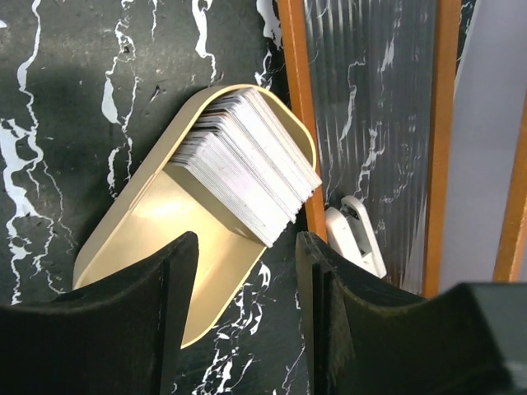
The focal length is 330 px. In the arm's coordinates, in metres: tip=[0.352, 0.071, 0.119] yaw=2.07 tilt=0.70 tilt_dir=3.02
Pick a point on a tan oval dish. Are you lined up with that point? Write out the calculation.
Tan oval dish: pixel (163, 203)
Going straight down, the gripper lands at: (202, 196)
Error right in the image ≈ -0.018 m
Error up in the image ≈ -0.013 m
Image right, in the arm's axes = (cos(yaw), sin(yaw)) = (cos(2.07), sin(2.07)) = (-0.479, 0.878)
Image up, in the arm's axes = (-sin(yaw), cos(yaw)) = (-0.878, -0.479)
Move = error right * image right + error up * image up = -0.018 * (-0.479, 0.878) + (-0.013) * (-0.878, -0.479) = (0.020, -0.010) m
New position = tip + move = (0.352, 0.071) + (0.020, -0.010) = (0.372, 0.061) m
Distance to move = sqrt(0.020^2 + (-0.010)^2) = 0.022 m
Lined up (within 0.02 m)? 0.022 >= 0.02, so no
